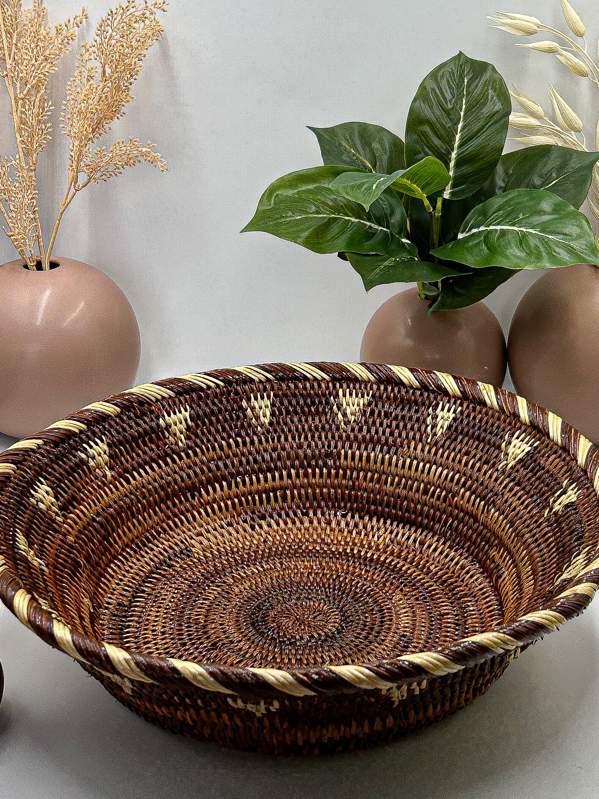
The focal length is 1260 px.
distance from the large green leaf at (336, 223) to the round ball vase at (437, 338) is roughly 13.5 cm
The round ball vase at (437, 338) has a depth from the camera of 104.5 cm.
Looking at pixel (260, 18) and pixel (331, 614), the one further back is pixel (260, 18).
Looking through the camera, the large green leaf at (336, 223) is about 98.7 cm away.
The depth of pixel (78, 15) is 111.1 cm.
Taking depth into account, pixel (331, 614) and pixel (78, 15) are 58.1 cm apart.
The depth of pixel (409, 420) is 97.0 cm.
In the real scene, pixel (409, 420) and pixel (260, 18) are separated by 39.5 cm, point to point.
